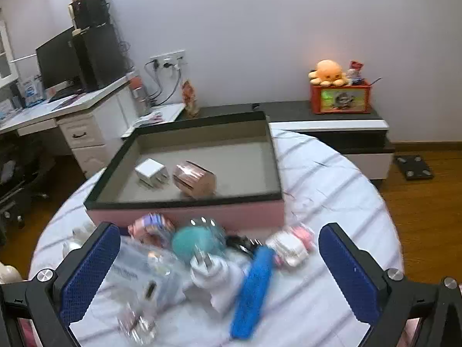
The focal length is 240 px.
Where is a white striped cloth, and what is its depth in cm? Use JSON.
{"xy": [330, 186], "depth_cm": 32.3}
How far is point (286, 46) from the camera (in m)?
1.223
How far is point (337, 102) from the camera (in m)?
1.125
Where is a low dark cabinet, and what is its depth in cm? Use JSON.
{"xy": [334, 121], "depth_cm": 109.7}
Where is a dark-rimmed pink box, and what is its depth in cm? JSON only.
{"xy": [183, 215], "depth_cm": 28.6}
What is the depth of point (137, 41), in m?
1.359
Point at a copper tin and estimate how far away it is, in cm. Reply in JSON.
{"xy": [193, 179], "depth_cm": 33.3}
